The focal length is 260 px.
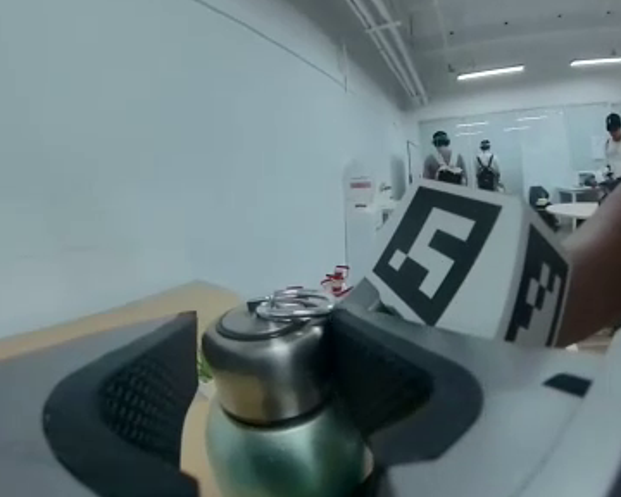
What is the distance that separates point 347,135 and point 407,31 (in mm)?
3067

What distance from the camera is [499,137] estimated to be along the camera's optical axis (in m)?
4.726

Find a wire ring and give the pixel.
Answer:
(288, 302)

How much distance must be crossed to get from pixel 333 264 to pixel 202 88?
6.187ft

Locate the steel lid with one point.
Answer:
(269,364)

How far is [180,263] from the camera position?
106.8 centimetres

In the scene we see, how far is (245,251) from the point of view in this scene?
1.439 m

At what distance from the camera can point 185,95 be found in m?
0.953

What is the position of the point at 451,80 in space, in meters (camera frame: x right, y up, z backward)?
(3.319, 3.511, -4.803)

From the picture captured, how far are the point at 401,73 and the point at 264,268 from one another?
3.892 meters

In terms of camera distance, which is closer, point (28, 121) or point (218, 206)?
point (28, 121)

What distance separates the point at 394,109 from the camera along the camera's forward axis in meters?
4.714

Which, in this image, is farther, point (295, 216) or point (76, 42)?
point (295, 216)

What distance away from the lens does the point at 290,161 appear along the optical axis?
1.747m

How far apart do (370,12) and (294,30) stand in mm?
1022

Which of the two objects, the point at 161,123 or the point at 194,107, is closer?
the point at 161,123

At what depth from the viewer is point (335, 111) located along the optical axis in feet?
7.764

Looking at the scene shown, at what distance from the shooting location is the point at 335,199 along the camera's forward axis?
8.032 ft

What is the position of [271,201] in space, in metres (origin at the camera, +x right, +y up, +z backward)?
(-0.240, 0.293, -1.602)
